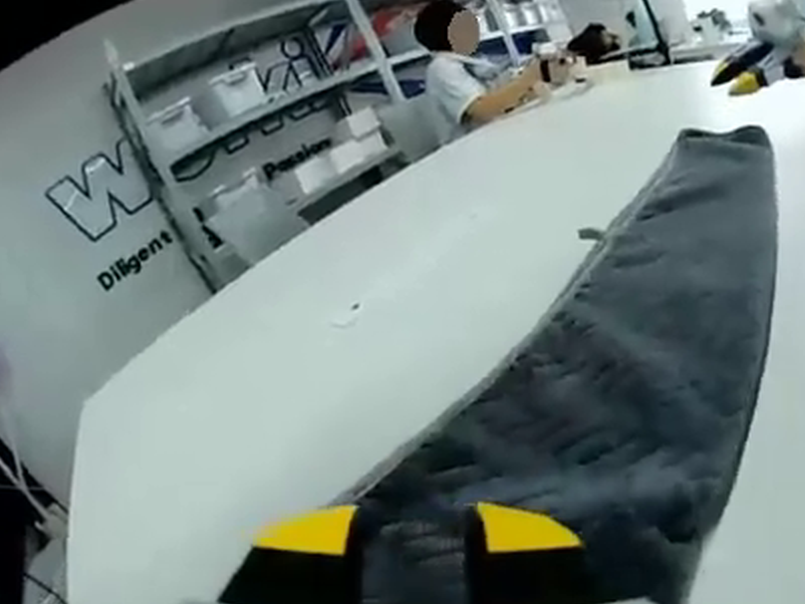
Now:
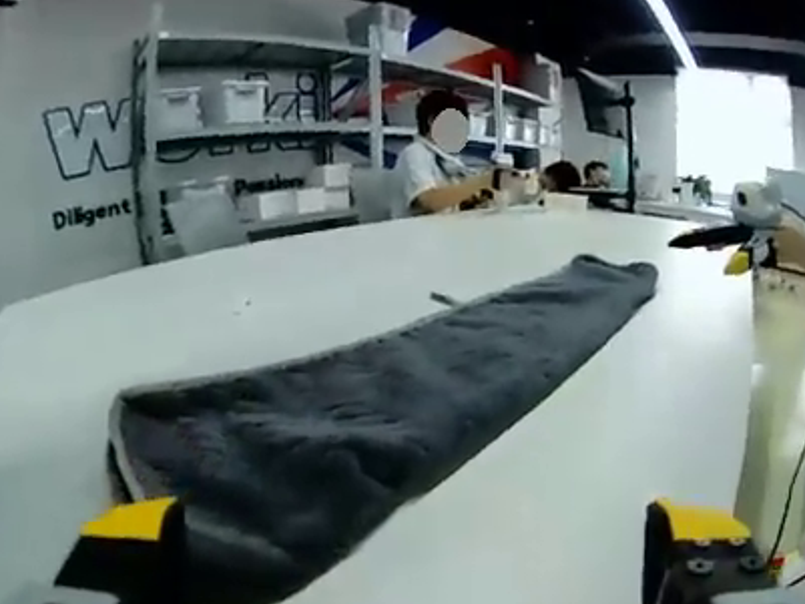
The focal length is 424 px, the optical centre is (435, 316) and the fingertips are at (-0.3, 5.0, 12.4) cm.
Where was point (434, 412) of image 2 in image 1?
[693, 414]
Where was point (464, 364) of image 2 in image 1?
[672, 323]
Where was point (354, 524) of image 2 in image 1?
[675, 603]
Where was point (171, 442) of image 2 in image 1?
[393, 573]
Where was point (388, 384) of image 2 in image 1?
[615, 387]
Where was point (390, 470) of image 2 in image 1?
[692, 523]
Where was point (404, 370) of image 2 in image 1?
[617, 357]
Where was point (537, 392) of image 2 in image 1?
[762, 336]
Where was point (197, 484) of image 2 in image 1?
out of view
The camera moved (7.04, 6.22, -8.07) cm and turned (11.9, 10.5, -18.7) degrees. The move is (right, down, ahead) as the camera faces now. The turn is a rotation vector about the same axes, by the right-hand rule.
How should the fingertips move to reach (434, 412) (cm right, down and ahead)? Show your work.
In image 1: (693, 414)
Lens distortion: too large to triangulate
Estimated depth ≈ 26.7 cm
Right of the camera ≈ 0.0 cm
Down from the camera ≈ 6.2 cm
Offset = (right, down, depth) - fingertips = (0.0, 6.2, 26.7) - (-0.3, 5.0, 12.4) = (0.3, 1.2, 14.3) cm
Between the fingers? no
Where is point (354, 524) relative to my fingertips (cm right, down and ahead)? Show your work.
In image 1: (675, 603)
Lens distortion: too large to triangulate
Estimated depth ≈ 18.3 cm
Right of the camera ≈ -3.9 cm
Down from the camera ≈ 10.0 cm
Offset = (right, down, depth) - fingertips = (-3.9, 10.0, 18.3) - (-0.3, 5.0, 12.4) = (-3.6, 5.0, 5.9) cm
Between the fingers? no
